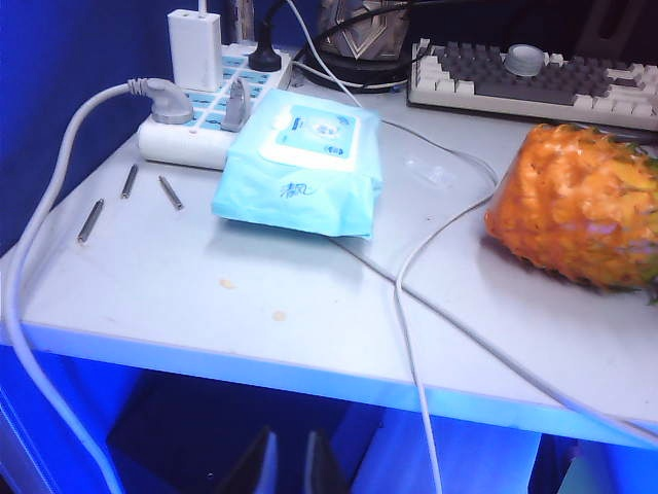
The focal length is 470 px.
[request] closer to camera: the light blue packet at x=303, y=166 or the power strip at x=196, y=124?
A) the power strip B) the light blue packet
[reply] B
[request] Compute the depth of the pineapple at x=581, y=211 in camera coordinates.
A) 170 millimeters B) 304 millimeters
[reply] B
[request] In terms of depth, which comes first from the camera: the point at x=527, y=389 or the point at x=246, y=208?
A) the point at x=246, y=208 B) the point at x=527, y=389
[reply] B
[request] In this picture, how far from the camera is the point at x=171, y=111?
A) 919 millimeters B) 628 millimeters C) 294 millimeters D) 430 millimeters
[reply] D
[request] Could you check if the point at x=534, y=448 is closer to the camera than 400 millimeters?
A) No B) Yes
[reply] A
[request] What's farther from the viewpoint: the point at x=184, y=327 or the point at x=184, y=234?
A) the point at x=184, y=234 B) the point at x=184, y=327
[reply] A
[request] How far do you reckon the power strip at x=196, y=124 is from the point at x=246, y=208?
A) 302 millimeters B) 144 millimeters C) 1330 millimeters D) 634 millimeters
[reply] B
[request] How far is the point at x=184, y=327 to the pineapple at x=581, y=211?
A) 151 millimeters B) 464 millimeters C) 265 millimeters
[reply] C
